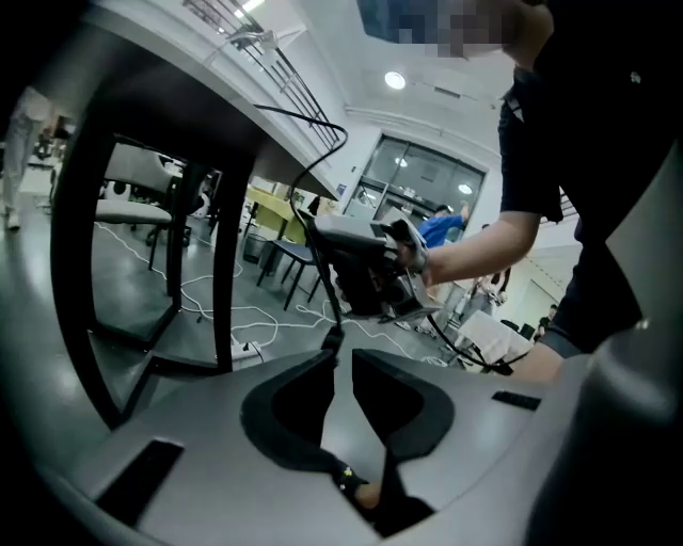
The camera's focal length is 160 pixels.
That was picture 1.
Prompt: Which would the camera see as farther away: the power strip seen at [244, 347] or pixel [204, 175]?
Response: pixel [204, 175]

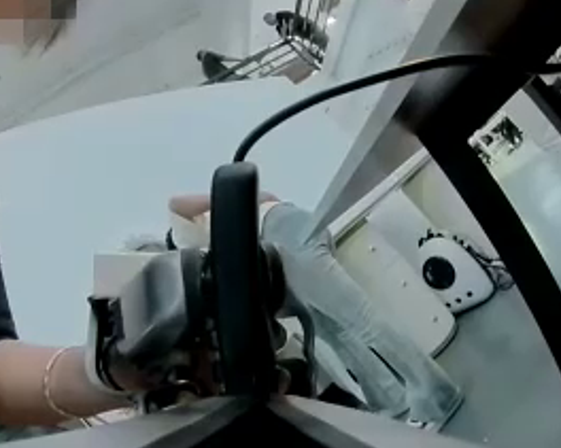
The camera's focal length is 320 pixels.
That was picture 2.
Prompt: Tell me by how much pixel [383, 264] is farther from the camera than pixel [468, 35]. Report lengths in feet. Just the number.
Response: 4.1

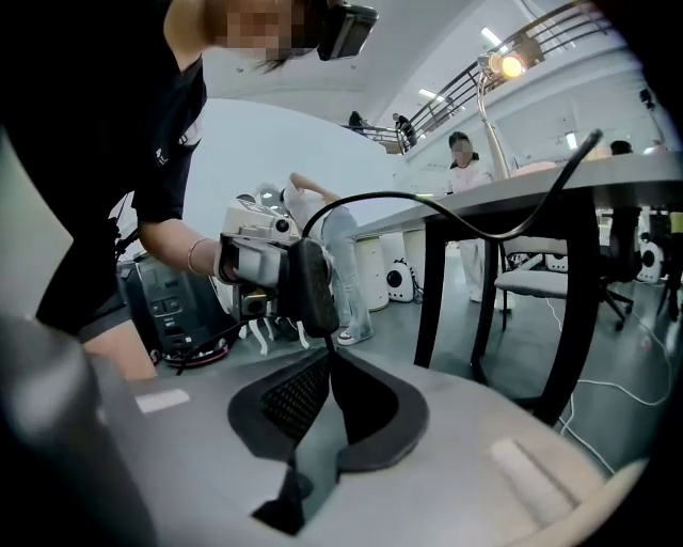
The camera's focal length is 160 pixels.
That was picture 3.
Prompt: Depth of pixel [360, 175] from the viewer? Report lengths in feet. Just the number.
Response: 6.5

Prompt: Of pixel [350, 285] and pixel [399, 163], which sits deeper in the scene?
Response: pixel [399, 163]

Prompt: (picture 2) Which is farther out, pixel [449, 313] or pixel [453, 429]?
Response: pixel [449, 313]

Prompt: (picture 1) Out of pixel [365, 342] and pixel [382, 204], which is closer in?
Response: pixel [365, 342]

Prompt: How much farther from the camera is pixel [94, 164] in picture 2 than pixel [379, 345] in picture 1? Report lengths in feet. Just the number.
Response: 2.6

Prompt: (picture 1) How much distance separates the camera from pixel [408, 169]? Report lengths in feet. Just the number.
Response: 13.8

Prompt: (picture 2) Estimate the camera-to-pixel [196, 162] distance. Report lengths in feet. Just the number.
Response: 7.1

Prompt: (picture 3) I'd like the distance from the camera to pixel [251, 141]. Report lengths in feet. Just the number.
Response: 5.0

